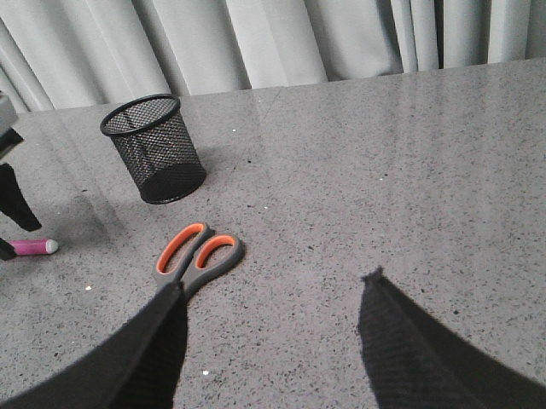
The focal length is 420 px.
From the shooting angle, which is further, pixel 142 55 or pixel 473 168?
pixel 142 55

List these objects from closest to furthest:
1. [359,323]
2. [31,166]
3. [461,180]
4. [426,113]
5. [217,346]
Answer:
[359,323], [217,346], [461,180], [426,113], [31,166]

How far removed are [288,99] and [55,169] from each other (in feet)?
1.194

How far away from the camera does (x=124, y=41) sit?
2.251 feet

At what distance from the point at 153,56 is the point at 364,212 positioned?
0.497 meters

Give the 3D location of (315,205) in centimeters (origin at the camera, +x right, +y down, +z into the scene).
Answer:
(4.6, 1.1, 43.1)

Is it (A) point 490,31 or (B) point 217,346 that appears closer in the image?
(B) point 217,346

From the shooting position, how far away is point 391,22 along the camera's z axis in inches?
23.44

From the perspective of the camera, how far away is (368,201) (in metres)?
0.417

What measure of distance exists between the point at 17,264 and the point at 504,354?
1.538 feet

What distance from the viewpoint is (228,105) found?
2.213 feet

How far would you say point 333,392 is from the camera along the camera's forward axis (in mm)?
275

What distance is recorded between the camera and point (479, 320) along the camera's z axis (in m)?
0.291

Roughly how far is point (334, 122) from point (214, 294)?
0.297 meters

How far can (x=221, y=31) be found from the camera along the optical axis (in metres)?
0.649

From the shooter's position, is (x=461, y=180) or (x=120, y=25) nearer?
(x=461, y=180)

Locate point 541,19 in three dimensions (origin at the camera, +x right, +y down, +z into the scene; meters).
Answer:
(0.354, -0.229, 0.551)

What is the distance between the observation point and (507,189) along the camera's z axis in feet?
1.267

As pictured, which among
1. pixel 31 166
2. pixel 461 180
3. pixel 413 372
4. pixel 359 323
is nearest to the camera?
pixel 413 372

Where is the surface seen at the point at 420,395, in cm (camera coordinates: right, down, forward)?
(2.6, 3.5, 7.4)

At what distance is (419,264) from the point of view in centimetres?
34.2

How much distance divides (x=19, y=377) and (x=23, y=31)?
2.070 ft

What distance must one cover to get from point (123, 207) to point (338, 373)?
332 millimetres
